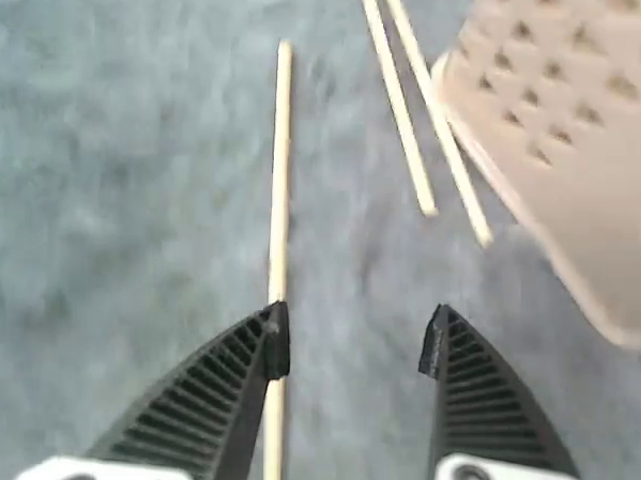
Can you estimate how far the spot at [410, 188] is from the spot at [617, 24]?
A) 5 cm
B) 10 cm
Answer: B
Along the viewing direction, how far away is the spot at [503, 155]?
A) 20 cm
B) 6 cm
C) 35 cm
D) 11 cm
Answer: A
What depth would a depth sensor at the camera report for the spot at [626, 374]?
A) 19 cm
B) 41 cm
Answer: A
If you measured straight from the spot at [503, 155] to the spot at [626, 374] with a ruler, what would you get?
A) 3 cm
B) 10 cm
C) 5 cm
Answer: B
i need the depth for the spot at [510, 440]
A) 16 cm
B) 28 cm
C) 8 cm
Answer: C
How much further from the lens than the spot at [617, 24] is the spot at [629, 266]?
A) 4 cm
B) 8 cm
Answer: A
